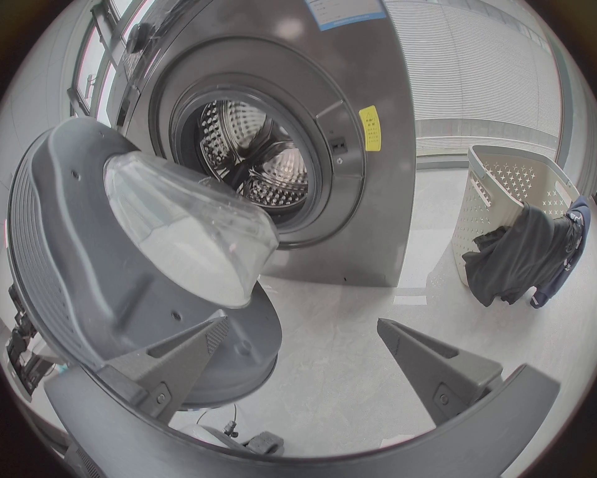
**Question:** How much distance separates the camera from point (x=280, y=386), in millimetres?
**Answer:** About 394 mm from the camera.

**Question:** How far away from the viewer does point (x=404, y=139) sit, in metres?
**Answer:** The depth is 0.151 m.

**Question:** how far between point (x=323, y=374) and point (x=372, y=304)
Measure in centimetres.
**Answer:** They're about 25.9 cm apart.

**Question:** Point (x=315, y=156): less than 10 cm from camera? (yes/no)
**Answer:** no

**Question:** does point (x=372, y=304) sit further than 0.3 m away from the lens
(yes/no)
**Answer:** yes

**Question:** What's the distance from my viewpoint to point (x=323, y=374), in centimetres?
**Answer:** It's roughly 38.3 cm from the lens.

